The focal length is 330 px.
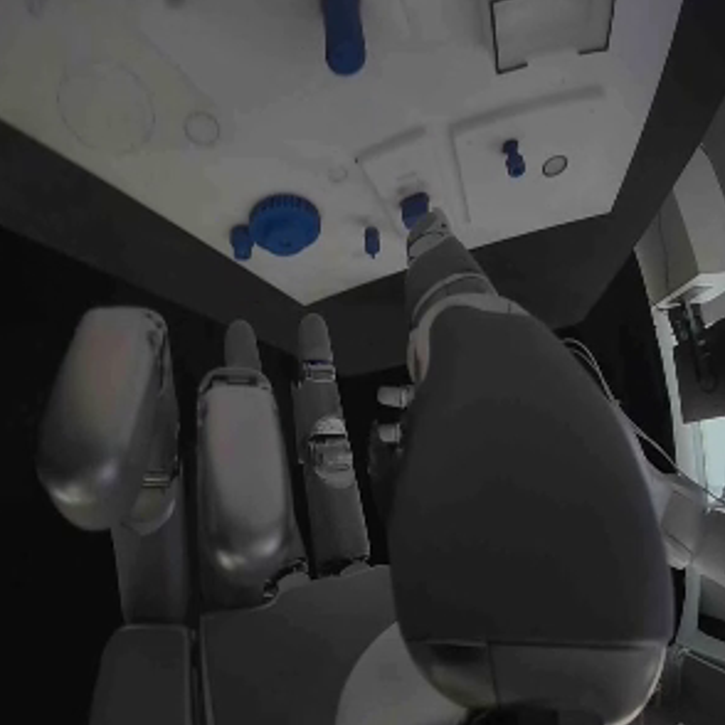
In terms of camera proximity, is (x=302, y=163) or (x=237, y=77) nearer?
(x=237, y=77)

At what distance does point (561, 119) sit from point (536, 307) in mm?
383

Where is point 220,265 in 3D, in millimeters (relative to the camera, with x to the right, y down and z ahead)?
(-147, -82, 323)

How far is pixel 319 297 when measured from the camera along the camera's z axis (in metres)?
0.416

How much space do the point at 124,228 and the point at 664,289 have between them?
1973mm

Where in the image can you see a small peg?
(417, 205)

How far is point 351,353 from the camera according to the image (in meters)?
0.633

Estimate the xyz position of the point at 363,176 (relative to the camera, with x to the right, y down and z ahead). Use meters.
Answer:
(0.001, -0.113, 0.238)

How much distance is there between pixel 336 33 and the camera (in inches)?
4.19

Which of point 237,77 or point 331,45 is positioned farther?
point 237,77

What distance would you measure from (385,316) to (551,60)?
366 mm

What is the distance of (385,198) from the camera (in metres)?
0.257

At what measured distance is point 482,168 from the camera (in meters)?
0.233

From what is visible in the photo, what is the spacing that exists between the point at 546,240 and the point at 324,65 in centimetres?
30.5

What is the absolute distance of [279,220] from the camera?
25.2 centimetres

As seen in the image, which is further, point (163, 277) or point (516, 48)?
point (163, 277)

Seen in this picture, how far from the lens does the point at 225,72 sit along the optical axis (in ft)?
0.458

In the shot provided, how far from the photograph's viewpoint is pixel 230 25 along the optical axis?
117 mm
